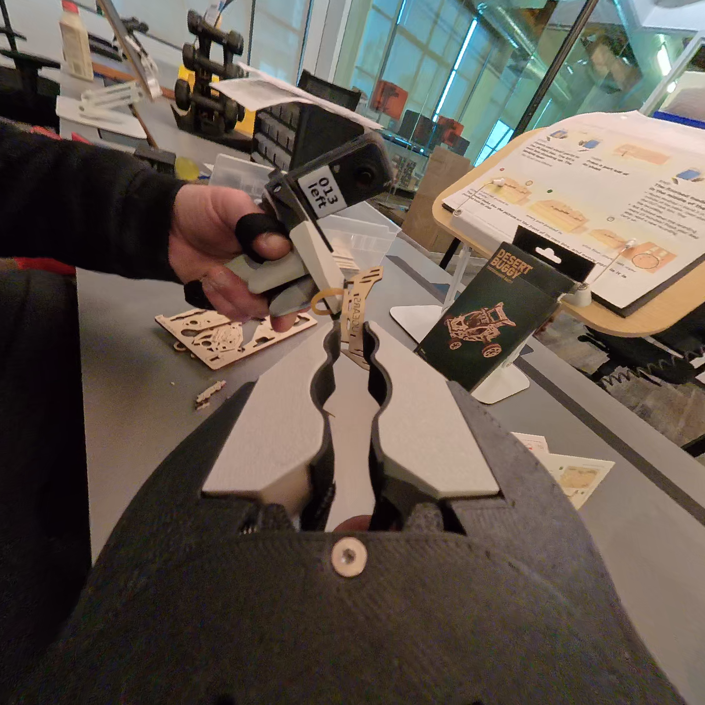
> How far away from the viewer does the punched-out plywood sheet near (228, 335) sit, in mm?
325 mm
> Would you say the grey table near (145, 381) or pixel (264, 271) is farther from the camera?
the grey table near (145, 381)
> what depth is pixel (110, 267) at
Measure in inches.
9.3 in
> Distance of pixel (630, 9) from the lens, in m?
2.693 m
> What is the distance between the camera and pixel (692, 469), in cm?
46.6 cm
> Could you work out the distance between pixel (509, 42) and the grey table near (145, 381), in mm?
7146 mm
